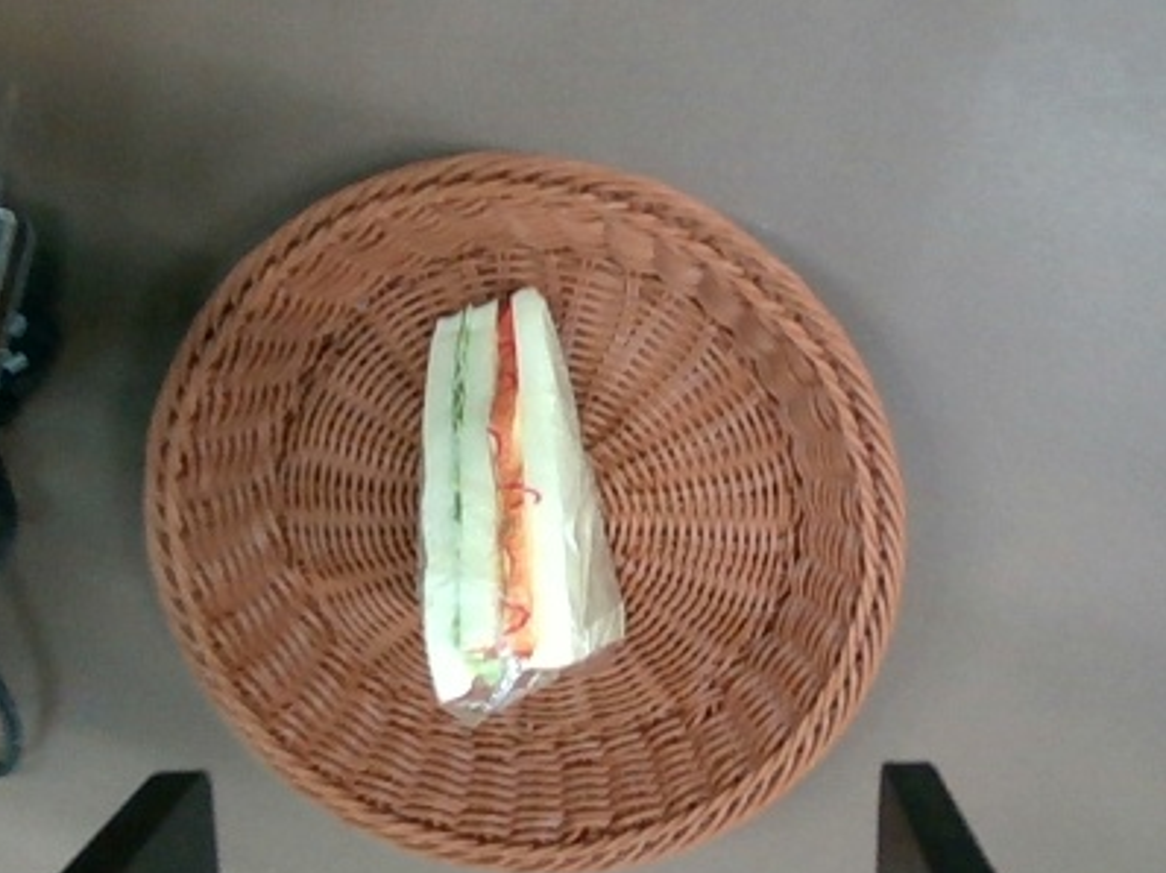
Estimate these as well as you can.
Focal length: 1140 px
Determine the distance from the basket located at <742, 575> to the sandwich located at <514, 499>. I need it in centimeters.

12.7 centimeters

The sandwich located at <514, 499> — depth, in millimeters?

395 millimeters

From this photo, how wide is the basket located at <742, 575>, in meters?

0.291 meters

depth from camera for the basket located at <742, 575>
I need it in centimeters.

48.3 centimeters

